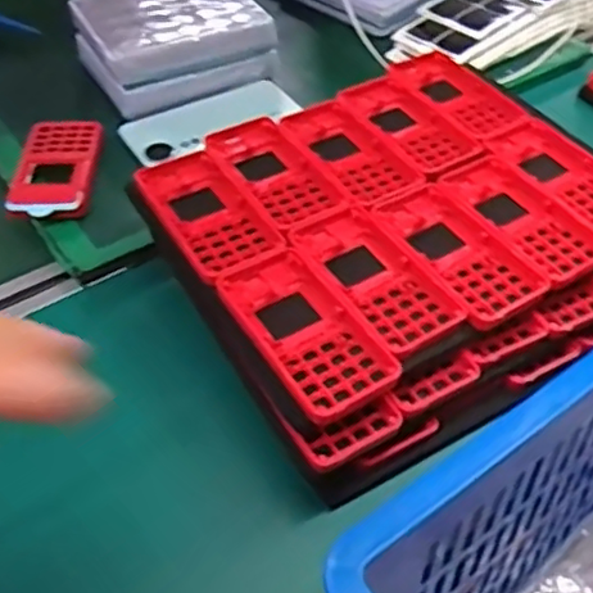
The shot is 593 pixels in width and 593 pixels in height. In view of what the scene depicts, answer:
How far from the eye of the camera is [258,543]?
0.45 metres

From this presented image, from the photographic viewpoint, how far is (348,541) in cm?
38.0

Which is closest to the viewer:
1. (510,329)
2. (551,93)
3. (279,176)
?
(510,329)

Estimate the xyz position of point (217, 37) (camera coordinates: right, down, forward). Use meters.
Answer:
(-0.076, -0.250, 0.704)

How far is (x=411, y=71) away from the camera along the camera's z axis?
655 millimetres

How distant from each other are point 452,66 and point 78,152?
34.6 centimetres

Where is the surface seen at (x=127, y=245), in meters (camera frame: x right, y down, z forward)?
(-0.134, -0.040, 0.587)

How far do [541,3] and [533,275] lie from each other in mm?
461

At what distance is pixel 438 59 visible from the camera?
664 millimetres

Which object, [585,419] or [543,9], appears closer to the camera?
[585,419]

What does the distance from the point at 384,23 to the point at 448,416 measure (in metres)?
0.49

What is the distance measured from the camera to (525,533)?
546 mm

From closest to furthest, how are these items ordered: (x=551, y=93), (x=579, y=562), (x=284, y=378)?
(x=284, y=378) → (x=579, y=562) → (x=551, y=93)

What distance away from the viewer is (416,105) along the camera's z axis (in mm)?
616

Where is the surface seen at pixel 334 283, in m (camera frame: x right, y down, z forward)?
(0.025, -0.009, 0.482)

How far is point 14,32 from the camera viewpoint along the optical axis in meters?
0.80

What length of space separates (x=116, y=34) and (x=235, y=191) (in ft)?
0.83

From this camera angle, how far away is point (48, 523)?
430 mm

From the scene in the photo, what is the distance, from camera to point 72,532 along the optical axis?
431mm

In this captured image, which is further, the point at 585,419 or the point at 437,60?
the point at 437,60

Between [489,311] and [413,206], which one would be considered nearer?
[489,311]

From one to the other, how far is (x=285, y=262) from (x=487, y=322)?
5.37 inches

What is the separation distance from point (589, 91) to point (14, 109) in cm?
61.2
